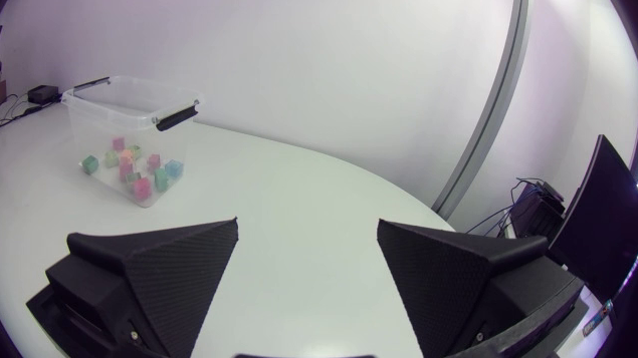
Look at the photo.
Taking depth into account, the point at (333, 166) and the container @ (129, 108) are 58.5 centimetres apart.
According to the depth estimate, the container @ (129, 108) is 37.7 centimetres from the camera.
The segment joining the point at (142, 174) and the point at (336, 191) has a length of 43.6 centimetres.
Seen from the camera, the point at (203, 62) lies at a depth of 57.6 centimetres.
